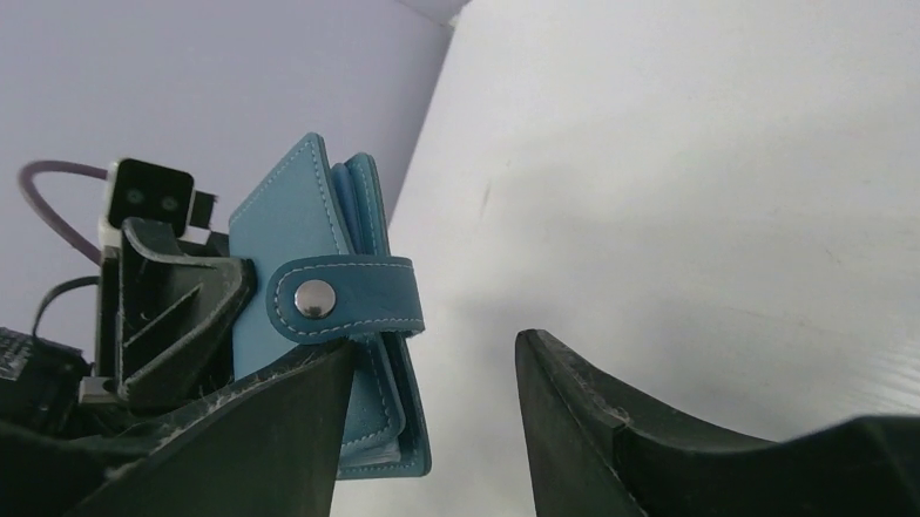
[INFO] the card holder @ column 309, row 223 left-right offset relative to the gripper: Left: 4.0 centimeters
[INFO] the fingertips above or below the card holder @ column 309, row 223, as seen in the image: Below
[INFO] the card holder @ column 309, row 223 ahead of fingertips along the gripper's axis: 3.5 centimeters
